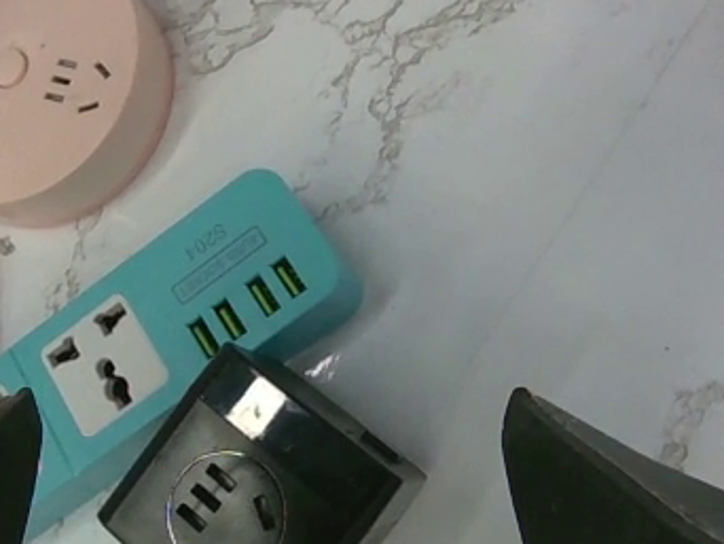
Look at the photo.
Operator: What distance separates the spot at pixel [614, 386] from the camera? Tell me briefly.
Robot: About 24.9 centimeters from the camera.
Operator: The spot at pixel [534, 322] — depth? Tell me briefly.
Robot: 25.7 centimeters or so.
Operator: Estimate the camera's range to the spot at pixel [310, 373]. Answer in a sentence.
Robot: The depth is 26.6 centimeters.
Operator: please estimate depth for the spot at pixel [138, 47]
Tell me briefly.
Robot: Somewhere near 27.4 centimeters.
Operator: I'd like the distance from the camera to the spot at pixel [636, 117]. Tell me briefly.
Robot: Maybe 26.6 centimeters.
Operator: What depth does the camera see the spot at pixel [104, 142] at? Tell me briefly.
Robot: 27.0 centimeters, roughly.
